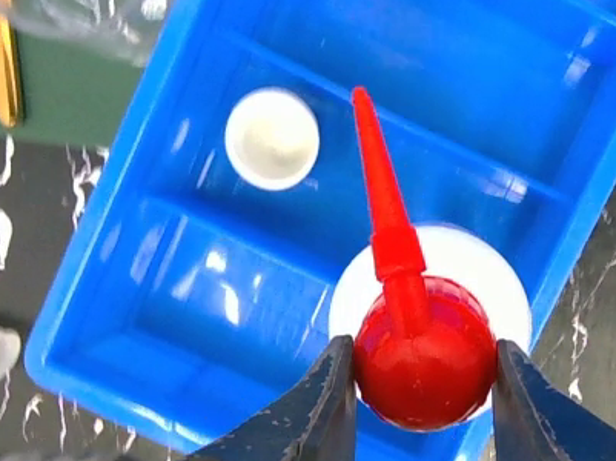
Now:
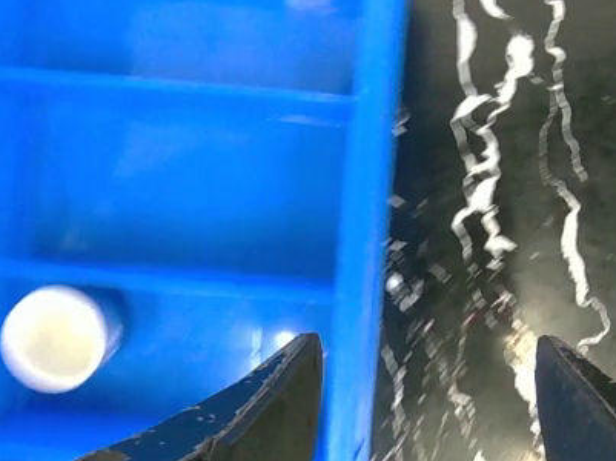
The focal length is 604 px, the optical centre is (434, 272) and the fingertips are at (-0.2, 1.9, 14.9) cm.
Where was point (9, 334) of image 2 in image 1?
[232, 118]
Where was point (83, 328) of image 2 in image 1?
[298, 137]
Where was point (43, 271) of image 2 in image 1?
[283, 63]
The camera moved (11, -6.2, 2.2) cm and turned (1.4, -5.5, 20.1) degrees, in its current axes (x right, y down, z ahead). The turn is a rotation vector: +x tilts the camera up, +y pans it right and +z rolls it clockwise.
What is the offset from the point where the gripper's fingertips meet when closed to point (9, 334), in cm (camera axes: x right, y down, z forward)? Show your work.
In image 1: (232, 118)
Lens distortion: small
Without the rotation = (232, 118) rotated by (-1.4, 5.5, -20.1) degrees = (258, 204)
Disparity in x = 258 − 9 = 249 px
Pixels from centre = 258 − 434 = -176 px
Depth = (focal length × move right − pixels from centre × move ahead) ÷ disparity = (604 × 11 − (-176) × 2.2) ÷ 249 = (6644 − (-387.2)) ÷ 249 = 7031.2 ÷ 249 = 28.2 cm
Right of the camera ≈ -20.1 cm
Down from the camera ≈ 2.9 cm
Offset = (right, down, depth) − fingertips = (-20.1, 2.9, 28.2) − (-0.2, 1.9, 14.9) = (-19.9, 1.0, 13.3) cm
Is that point where the fingertips would close? no
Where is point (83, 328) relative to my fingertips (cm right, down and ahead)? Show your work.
In image 1: (298, 137)
Lens distortion: small
Without the rotation = (298, 137) rotated by (-1.4, 5.5, -20.1) degrees = (323, 198)
Disparity in x = 323 − 83 = 240 px
Pixels from centre = 323 − 434 = -111 px
Depth = (focal length × move right − pixels from centre × move ahead) ÷ disparity = (604 × 11 − (-111) × 2.2) ÷ 240 = (6644 − (-244.2)) ÷ 240 = 6888.2 ÷ 240 = 28.7 cm
Right of the camera ≈ -16.9 cm
Down from the camera ≈ 2.7 cm
Offset = (right, down, depth) − fingertips = (-16.9, 2.7, 28.7) − (-0.2, 1.9, 14.9) = (-16.7, 0.8, 13.8) cm
Is that point where the fingertips would close? no
